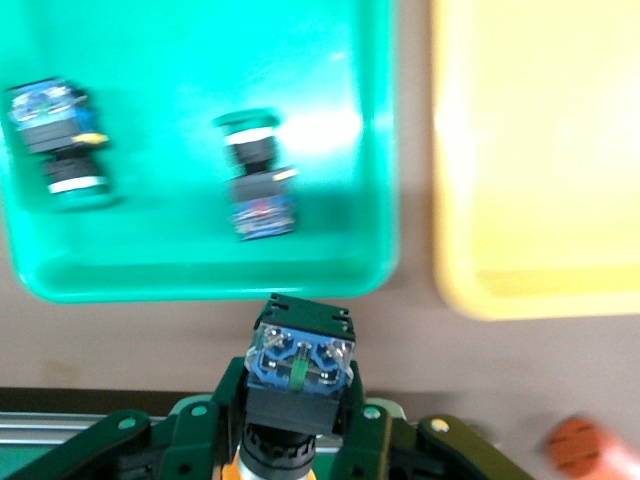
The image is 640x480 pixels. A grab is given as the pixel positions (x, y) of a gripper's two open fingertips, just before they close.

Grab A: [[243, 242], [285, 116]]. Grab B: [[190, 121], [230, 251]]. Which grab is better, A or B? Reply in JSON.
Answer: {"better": "A", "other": "misses"}

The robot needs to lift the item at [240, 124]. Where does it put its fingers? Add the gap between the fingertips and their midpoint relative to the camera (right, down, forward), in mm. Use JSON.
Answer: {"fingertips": [[219, 183], [310, 168]], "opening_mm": 62, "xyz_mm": [-38, -44, 258]}

